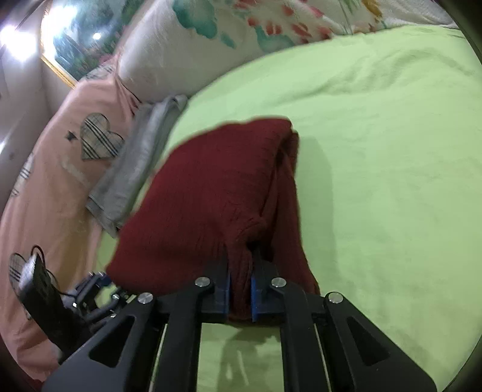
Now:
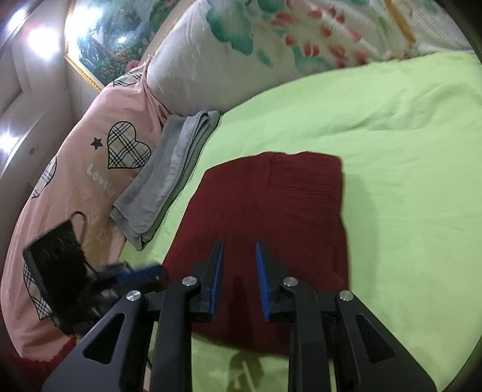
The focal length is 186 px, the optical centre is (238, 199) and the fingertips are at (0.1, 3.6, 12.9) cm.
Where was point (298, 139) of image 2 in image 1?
[256, 109]
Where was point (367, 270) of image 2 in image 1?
[324, 222]
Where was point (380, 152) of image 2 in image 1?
[339, 112]
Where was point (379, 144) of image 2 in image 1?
[338, 105]
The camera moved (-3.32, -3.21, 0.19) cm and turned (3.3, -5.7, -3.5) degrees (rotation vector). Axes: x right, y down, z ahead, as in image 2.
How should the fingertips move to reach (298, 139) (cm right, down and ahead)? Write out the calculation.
Match in image 1: (256, 109)
Lens distortion: too large to triangulate
Depth ≈ 29.8 cm
Right of the camera ≈ 10.4 cm
Down from the camera ≈ -10.4 cm
From the fingertips = (right, down, depth) - fingertips = (10.4, -10.4, 29.8) - (0.1, 3.6, 12.9) = (10.3, -14.0, 16.9) cm
Is that point where the fingertips would close? no
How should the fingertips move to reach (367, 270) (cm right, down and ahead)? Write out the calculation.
Match in image 1: (324, 222)
Lens distortion: too large to triangulate
Depth ≈ 13.7 cm
Right of the camera ≈ 12.4 cm
Down from the camera ≈ 6.8 cm
From the fingertips = (right, down, depth) - fingertips = (12.4, 6.8, 13.7) - (0.1, 3.6, 12.9) = (12.3, 3.2, 0.8) cm
Is that point where the fingertips would close? no
